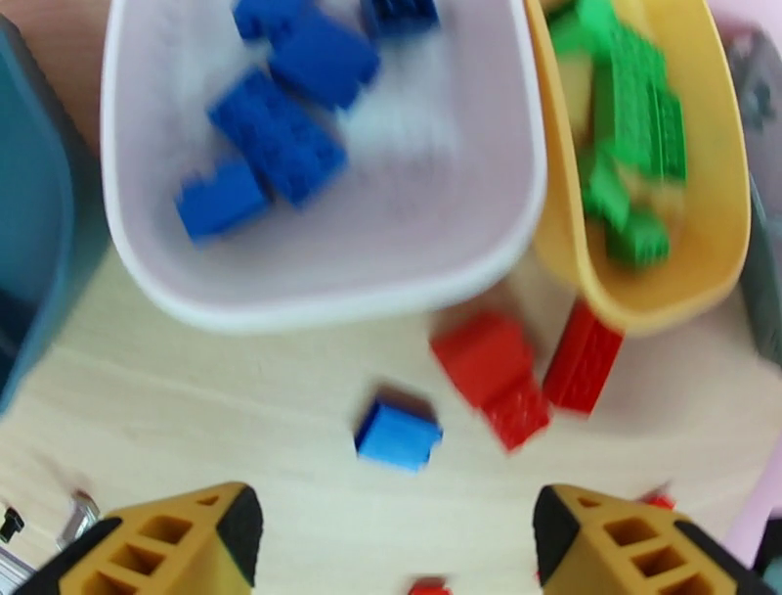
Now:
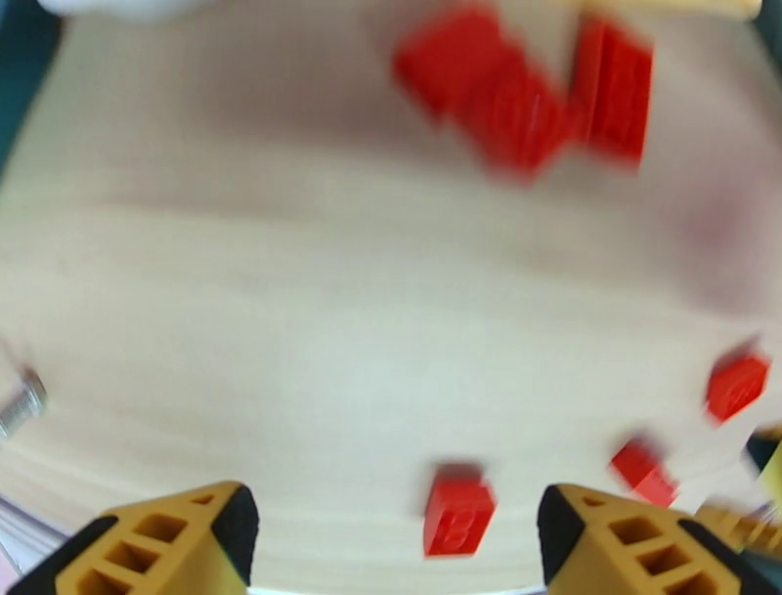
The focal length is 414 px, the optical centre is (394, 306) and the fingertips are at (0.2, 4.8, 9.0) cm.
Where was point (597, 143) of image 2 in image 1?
[564, 409]
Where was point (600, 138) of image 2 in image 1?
[565, 407]
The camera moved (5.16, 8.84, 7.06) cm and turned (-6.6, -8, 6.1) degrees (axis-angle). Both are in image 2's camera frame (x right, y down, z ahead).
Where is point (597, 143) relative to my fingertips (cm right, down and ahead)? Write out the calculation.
Match in image 1: (564, 409)
Lens distortion: too large to triangulate
Estimated depth ≈ 14.4 cm
Right of the camera ≈ 8.4 cm
Down from the camera ≈ -6.7 cm
Offset = (right, down, depth) - fingertips = (8.4, -6.7, 14.4) - (0.2, 4.8, 9.0) = (8.2, -11.5, 5.4) cm
Between the fingers? no
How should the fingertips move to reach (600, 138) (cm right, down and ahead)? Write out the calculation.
Match in image 1: (565, 407)
Lens distortion: too large to triangulate
Estimated depth ≈ 14.3 cm
Right of the camera ≈ 8.6 cm
Down from the camera ≈ -6.9 cm
Offset = (right, down, depth) - fingertips = (8.6, -6.9, 14.3) - (0.2, 4.8, 9.0) = (8.4, -11.7, 5.3) cm
Between the fingers? no
